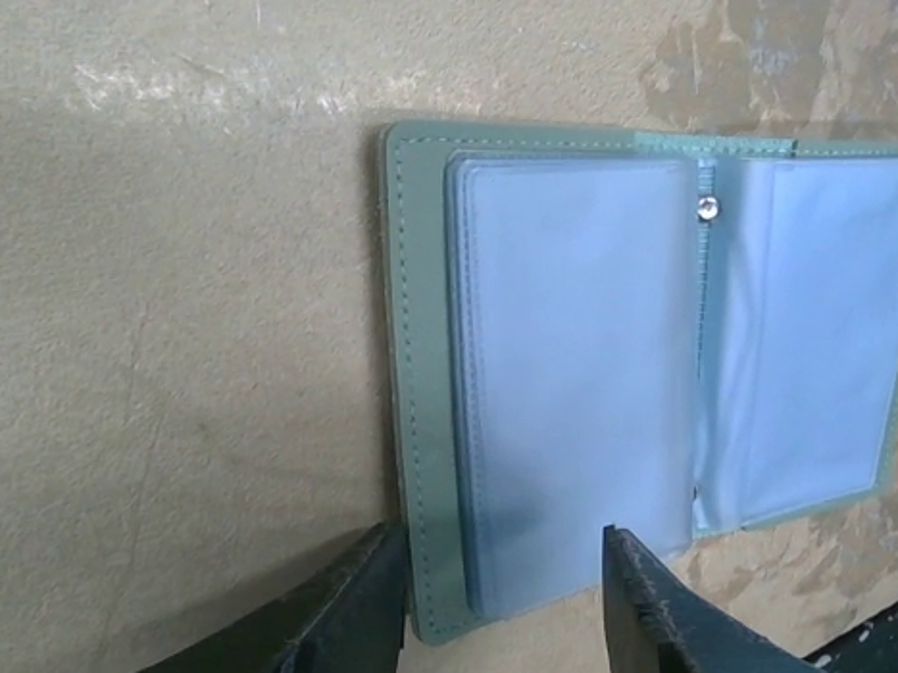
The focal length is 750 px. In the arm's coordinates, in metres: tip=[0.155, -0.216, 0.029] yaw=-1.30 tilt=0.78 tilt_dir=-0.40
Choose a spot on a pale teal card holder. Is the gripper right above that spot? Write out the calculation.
Pale teal card holder: at (656, 335)
Going straight down, the gripper lands at: (480, 526)
Gap right in the picture ≈ 0.043 m
Gap up in the picture ≈ 0.037 m
Picture right, in the arm's axes = (cos(yaw), sin(yaw)) = (cos(-1.30), sin(-1.30)) = (0.267, -0.964)
Picture up, in the arm's axes = (-sin(yaw), cos(yaw)) = (0.964, 0.267)
Move = gap right × picture right + gap up × picture up = 0.043 × (0.267, -0.964) + 0.037 × (0.964, 0.267) = (0.047, -0.032) m
Goal = tip + move = (0.155, -0.216) + (0.047, -0.032) = (0.202, -0.248) m
Length of the move = √(0.047² + (-0.032)²) = 0.057 m
Lined up (within 0.02 m)? 0.057 ≥ 0.02, so no
